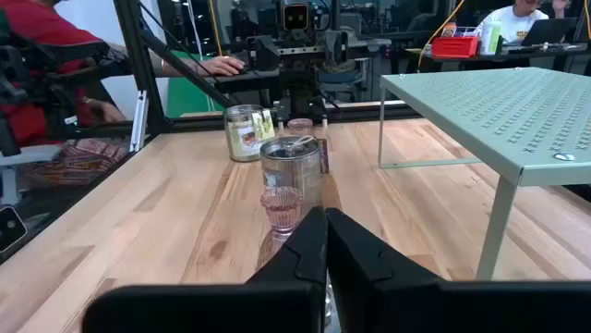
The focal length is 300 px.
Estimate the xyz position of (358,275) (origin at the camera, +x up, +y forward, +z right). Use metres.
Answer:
(-0.024, 0.066, 0.012)

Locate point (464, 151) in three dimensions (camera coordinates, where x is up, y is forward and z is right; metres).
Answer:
(0.030, 0.550, 0.299)

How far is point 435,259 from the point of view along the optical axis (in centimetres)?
31.2

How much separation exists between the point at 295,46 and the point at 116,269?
44.5 cm

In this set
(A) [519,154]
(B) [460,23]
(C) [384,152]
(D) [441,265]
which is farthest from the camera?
(B) [460,23]

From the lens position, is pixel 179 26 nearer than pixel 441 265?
No

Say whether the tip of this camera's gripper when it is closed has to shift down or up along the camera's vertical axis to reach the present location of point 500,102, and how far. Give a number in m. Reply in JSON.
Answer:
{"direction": "up", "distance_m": 0.081}

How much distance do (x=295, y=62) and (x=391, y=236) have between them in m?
0.388

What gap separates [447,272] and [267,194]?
19.4 cm

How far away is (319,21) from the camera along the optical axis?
588 millimetres

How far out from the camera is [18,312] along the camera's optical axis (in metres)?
0.282

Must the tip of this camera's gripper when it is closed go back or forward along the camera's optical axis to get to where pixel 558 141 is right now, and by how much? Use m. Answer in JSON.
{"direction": "forward", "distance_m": 0.081}

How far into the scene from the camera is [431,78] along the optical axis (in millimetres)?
419

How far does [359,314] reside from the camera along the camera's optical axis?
6.6 cm

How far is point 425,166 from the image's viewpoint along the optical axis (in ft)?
1.660

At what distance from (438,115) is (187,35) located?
10.543 feet

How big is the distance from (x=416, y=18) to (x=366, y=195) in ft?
12.843

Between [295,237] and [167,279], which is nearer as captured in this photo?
[295,237]

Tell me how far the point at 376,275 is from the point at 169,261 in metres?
0.329

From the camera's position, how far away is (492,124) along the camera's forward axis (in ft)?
0.748

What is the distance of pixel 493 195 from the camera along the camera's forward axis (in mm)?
412

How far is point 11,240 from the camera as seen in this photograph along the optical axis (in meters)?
0.363

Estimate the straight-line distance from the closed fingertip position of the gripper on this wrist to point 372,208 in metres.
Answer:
0.308

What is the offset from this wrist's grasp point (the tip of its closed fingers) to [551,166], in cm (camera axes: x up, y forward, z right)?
(1.9, 5.3, 12.6)

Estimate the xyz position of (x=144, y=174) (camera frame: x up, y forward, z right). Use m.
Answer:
(-0.012, 0.541, -0.286)

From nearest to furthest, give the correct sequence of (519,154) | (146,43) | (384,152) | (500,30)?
(519,154) → (384,152) → (146,43) → (500,30)

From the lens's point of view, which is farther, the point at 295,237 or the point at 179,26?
the point at 179,26
